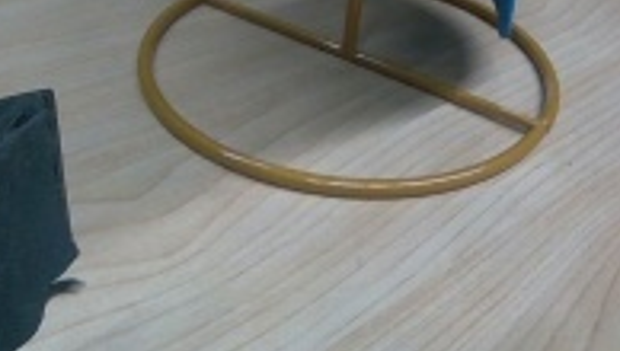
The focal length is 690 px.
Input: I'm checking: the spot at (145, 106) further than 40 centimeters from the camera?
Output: no
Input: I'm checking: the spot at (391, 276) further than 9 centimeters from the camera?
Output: yes
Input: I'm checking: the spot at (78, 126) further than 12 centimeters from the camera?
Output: yes
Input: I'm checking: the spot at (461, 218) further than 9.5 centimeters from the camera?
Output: yes
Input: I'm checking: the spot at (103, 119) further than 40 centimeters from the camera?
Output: no
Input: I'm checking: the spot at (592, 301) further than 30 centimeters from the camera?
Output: no
